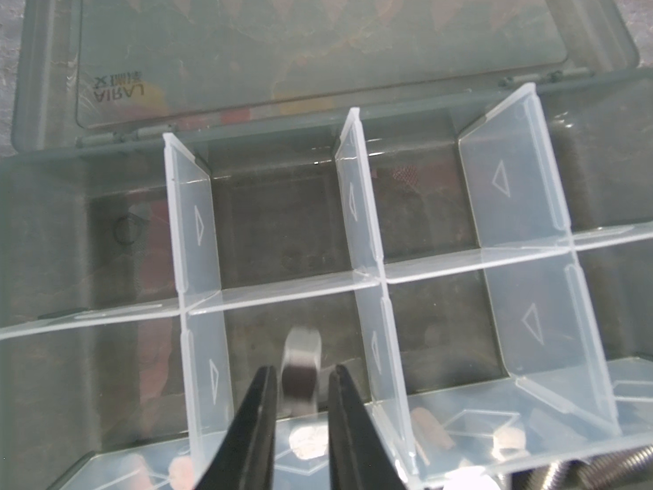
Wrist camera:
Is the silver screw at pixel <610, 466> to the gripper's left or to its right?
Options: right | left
right
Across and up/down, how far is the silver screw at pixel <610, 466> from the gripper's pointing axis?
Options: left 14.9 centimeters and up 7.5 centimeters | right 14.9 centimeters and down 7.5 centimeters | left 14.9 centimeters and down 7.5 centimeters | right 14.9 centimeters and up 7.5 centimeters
right 14.9 centimeters and down 7.5 centimeters
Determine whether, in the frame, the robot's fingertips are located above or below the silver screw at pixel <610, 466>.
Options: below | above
above
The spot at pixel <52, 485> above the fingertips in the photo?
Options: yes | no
no
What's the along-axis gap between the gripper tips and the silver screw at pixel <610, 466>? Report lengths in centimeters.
1.3 centimeters.
